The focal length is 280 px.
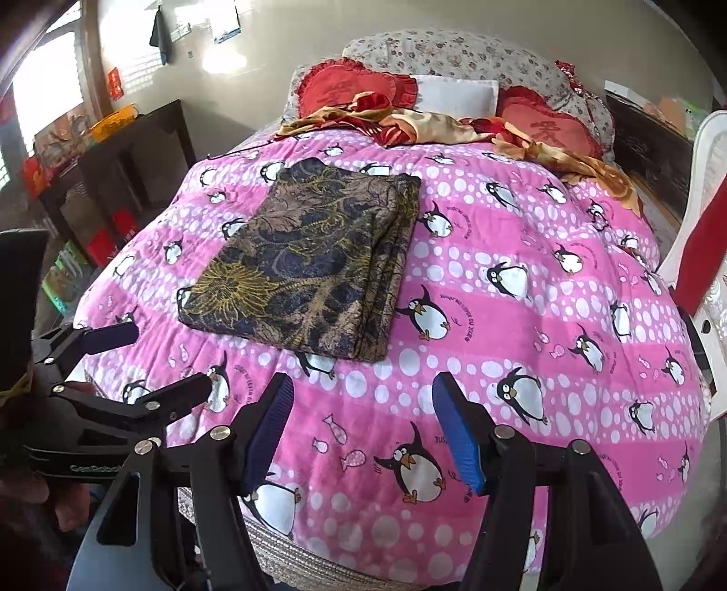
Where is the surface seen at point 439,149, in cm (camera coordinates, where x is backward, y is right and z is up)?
(-42.6, 13.2, 27.5)

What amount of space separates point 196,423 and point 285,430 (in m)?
0.091

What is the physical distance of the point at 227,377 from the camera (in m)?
0.237

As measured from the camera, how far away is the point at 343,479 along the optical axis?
171 mm

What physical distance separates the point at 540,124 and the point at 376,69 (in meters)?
0.606

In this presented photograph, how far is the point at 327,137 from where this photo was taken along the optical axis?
1.545 ft

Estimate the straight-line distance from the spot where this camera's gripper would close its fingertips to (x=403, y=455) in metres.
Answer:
0.095

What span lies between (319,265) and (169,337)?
20.1cm

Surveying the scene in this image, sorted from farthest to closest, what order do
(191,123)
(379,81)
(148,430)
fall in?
(191,123) → (379,81) → (148,430)

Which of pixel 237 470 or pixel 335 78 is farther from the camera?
pixel 335 78

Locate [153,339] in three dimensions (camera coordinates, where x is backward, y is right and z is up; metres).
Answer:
(-0.264, -0.254, -0.042)

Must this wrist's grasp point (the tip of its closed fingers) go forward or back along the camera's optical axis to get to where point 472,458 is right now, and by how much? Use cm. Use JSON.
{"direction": "back", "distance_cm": 5.9}

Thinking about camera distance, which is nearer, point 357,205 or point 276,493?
point 276,493

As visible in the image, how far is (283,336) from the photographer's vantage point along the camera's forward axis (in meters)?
0.232

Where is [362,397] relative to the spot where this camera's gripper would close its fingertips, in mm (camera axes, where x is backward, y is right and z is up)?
(-87, -3, -37)

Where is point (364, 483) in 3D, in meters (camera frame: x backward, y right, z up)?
(-0.169, 0.000, -0.126)

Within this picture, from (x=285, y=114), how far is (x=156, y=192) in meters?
1.525

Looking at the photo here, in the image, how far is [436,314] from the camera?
10.25 inches

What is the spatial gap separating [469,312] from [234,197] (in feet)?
1.382

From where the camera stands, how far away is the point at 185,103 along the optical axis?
46.07 inches

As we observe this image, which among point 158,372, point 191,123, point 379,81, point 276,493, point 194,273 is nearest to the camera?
point 276,493

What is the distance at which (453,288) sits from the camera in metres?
0.276

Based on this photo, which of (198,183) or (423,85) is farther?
(423,85)

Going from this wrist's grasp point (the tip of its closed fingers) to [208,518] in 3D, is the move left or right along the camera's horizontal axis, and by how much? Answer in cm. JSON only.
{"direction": "left", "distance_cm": 3.6}

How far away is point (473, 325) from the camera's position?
0.820 ft

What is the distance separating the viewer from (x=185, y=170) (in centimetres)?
151.7

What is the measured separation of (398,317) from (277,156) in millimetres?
403
